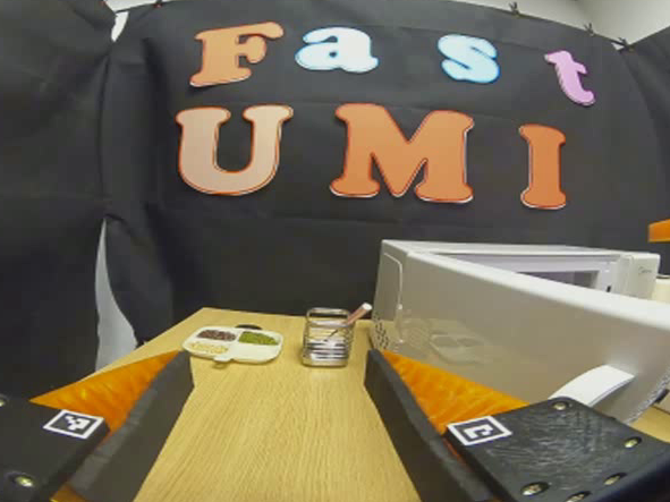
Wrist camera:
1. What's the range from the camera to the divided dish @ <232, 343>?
Its depth is about 0.618 meters.
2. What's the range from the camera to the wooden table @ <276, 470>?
Its depth is about 0.295 meters.
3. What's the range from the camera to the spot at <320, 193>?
Its depth is about 0.921 meters.
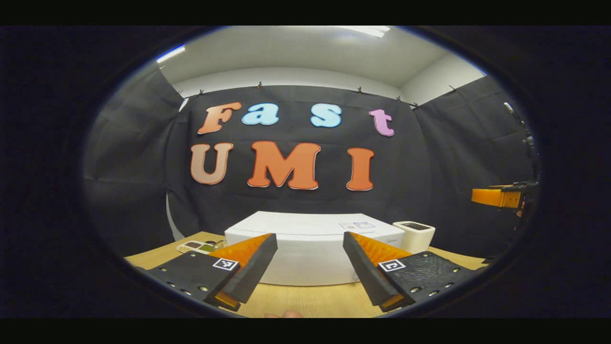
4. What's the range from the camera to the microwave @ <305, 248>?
Its depth is about 0.300 meters.
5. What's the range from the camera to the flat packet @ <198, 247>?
Its depth is about 0.495 meters.
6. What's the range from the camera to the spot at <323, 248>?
Its depth is about 0.302 meters.
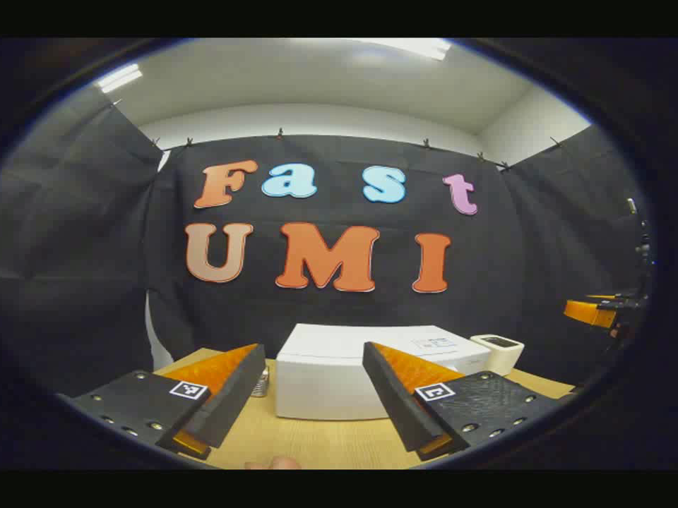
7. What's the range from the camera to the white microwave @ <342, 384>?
Its depth is about 0.373 meters.
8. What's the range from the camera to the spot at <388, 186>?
Its depth is about 0.951 meters.
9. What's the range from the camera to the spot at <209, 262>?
Its depth is about 0.821 meters.
